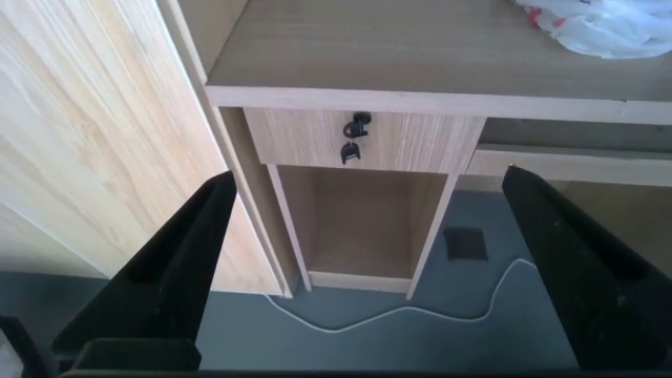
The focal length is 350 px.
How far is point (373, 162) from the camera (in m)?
0.51
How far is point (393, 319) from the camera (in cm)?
96.5
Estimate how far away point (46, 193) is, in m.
0.59
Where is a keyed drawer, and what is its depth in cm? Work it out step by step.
Location: (412, 142)
Edge pixels: (252, 135), (474, 145)
Size in pixels = √((474 − 252)² + (145 − 135)²) = 222 px
True size ≈ 30.0 cm
Depth = focal length × true size ÷ size in pixels = 350 × 30.0 ÷ 222 = 47.3 cm
